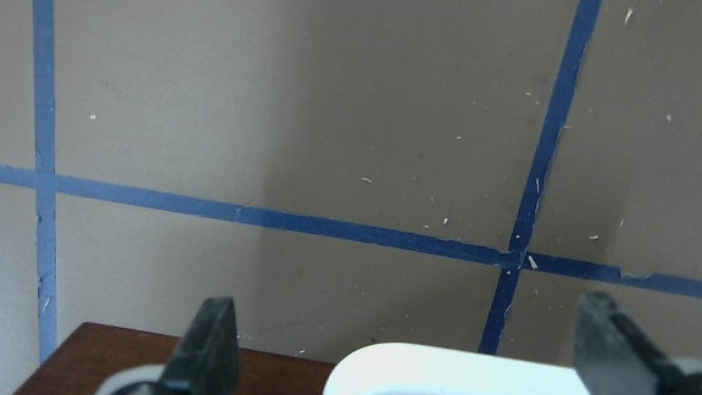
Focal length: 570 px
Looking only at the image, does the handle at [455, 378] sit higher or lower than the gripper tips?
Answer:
lower
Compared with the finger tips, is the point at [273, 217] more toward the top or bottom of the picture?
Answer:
top
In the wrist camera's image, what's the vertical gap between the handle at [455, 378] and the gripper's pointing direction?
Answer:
down by 0.043 m
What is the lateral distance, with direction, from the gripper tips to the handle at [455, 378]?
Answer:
right by 0.019 m
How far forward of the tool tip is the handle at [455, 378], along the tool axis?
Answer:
0.031 m
